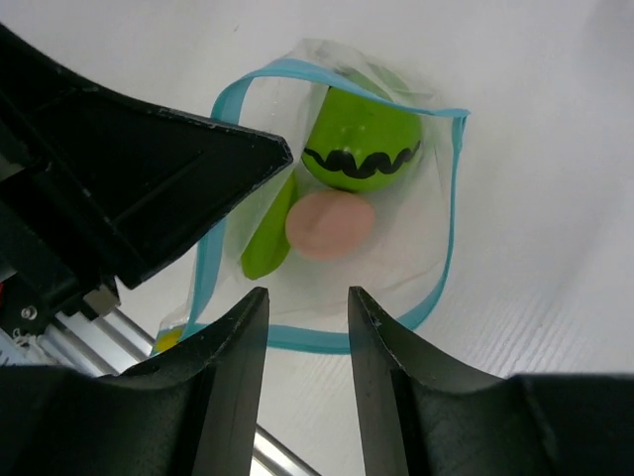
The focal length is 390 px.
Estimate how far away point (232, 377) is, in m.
0.080
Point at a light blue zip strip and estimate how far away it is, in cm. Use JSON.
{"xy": [210, 258], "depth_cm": 17.5}
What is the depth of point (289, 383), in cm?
30.1
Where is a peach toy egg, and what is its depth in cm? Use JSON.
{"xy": [329, 222], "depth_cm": 25.0}
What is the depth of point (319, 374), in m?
0.295
